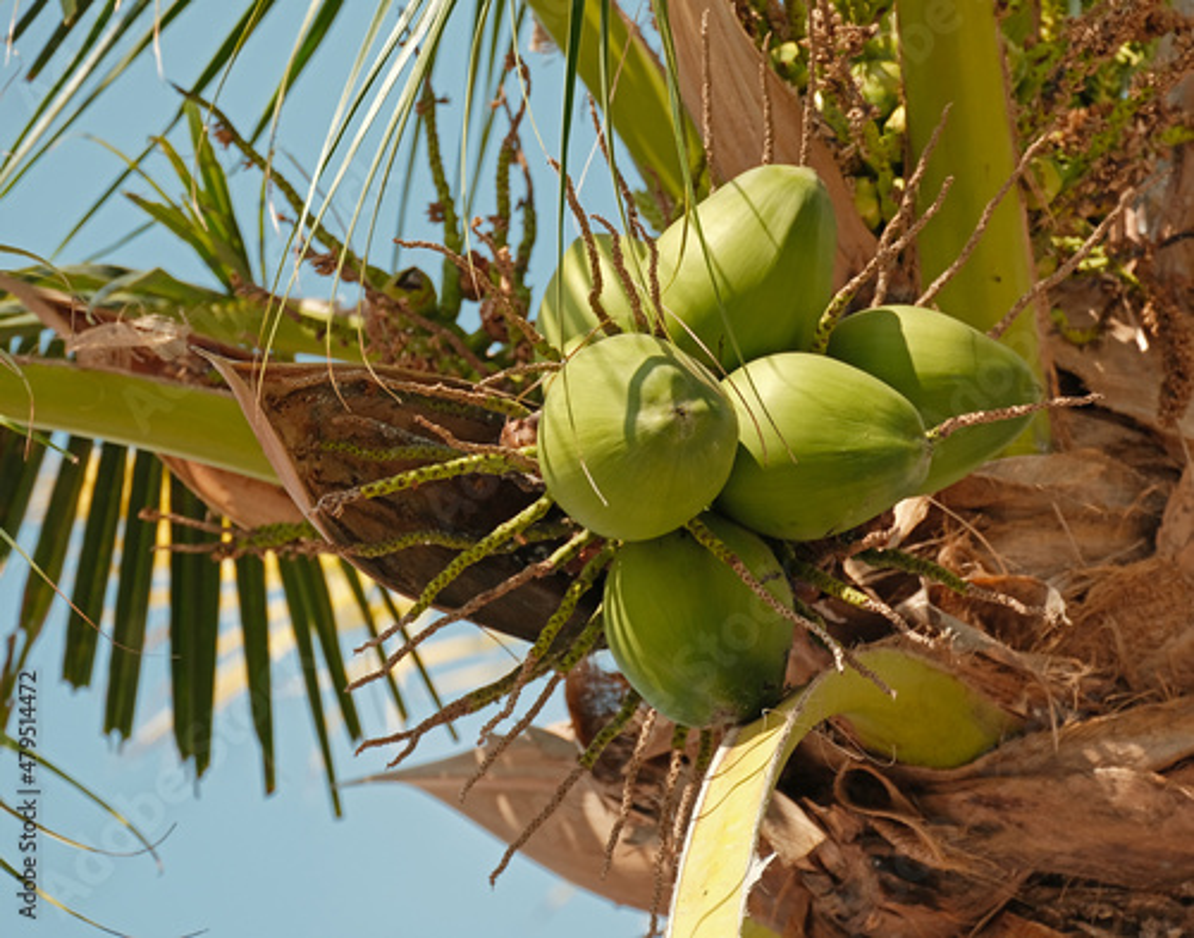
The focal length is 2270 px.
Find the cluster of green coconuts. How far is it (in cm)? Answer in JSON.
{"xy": [743, 428], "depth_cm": 207.6}
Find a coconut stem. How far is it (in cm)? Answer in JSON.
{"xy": [421, 473], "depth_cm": 215.8}
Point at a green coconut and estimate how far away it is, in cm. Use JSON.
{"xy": [698, 626], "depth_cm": 209.0}
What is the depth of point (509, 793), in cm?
272.1
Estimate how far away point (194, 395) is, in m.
2.362
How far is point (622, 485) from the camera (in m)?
1.994
